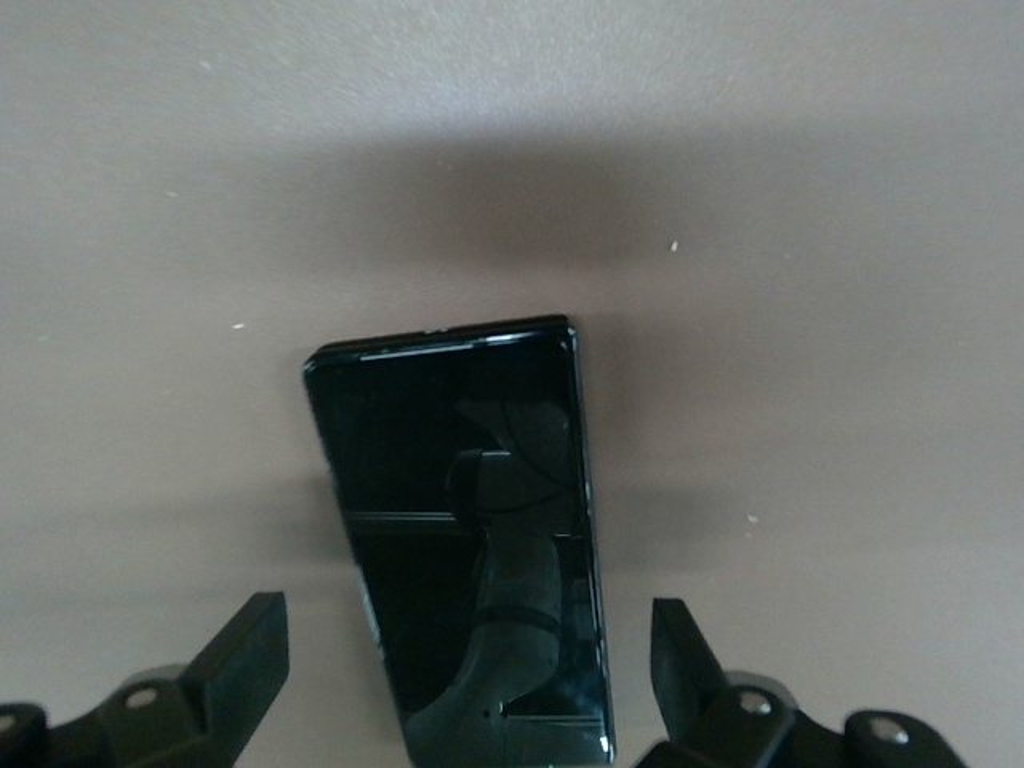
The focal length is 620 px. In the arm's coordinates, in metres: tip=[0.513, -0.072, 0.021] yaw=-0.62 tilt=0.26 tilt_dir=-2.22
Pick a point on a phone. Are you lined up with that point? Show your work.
Phone: pixel (464, 544)
Where the gripper would land: (478, 566)
Offset right in the picture ≈ -0.004 m
Offset up in the picture ≈ 0.007 m
Picture right, in the arm's axes = (cos(yaw), sin(yaw)) = (cos(-0.62), sin(-0.62)) = (0.814, -0.581)
Picture up, in the arm's axes = (-sin(yaw), cos(yaw)) = (0.581, 0.814)
Move = offset right * picture right + offset up * picture up = -0.004 * (0.814, -0.581) + 0.007 * (0.581, 0.814) = (0.001, 0.008) m
Target = tip + move = (0.513, -0.072) + (0.001, 0.008) = (0.514, -0.064) m
Length of the move = sqrt(0.001^2 + 0.008^2) = 0.008 m
Lined up (within 0.02 m)? 0.008 < 0.02, so yes
